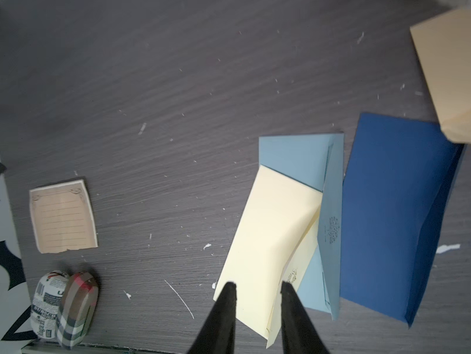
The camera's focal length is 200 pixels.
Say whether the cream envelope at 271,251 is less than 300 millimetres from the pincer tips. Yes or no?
Yes.
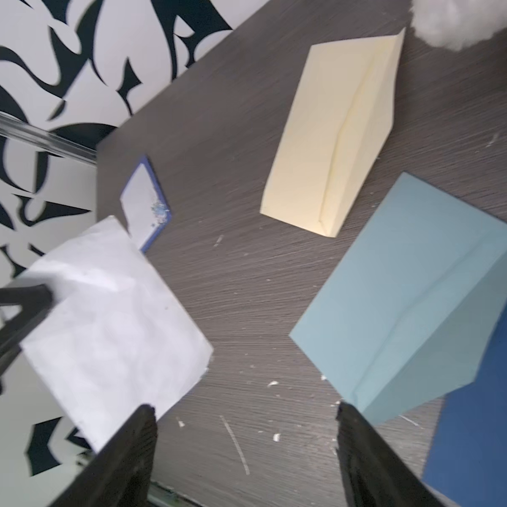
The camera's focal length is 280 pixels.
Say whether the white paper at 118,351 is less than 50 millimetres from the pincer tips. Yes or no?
No.
